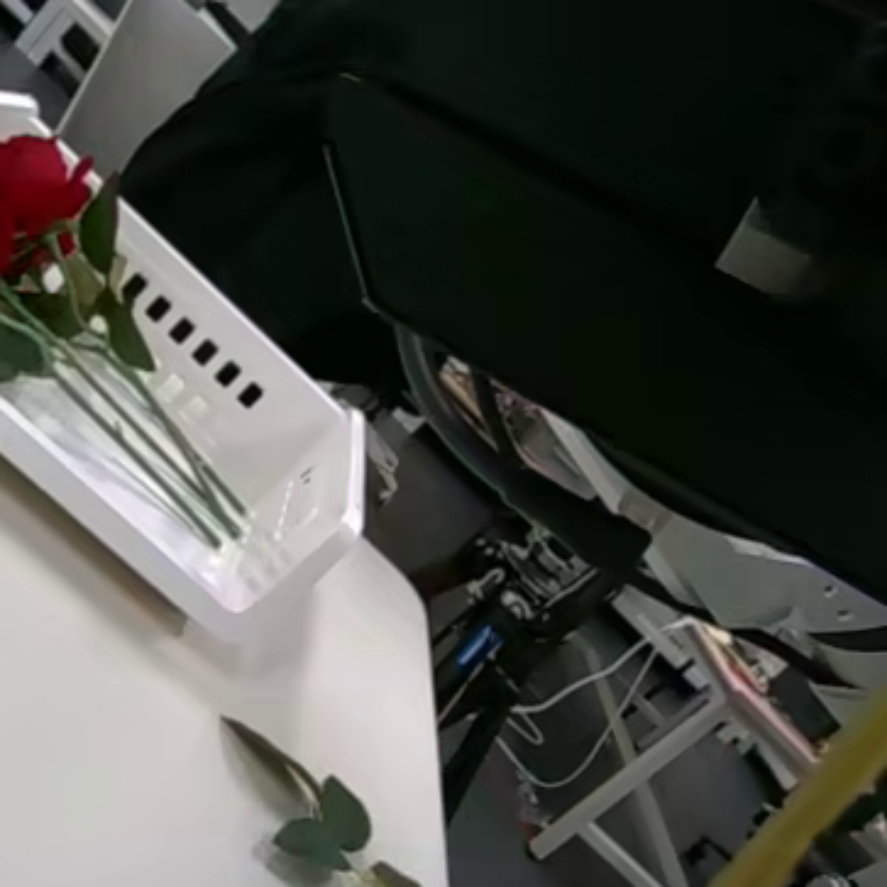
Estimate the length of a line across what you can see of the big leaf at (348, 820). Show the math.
Real span ≈ 4.0 cm
Endpoints: (323, 788), (366, 844)
Apparent span = √((366 - 323)² + (844 - 788)²) = 71 px
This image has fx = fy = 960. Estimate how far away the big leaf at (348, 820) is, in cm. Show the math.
Distance from the camera = focal length × real span / apparent span = 960 × 4.0 / 71 = 54.1 cm
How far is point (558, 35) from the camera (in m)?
0.096
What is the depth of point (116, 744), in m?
0.455
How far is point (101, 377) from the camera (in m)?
0.722
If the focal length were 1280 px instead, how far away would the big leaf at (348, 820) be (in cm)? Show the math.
Distance from the camera = focal length × real span / apparent span = 1280 × 4.0 / 71 = 72.1 cm
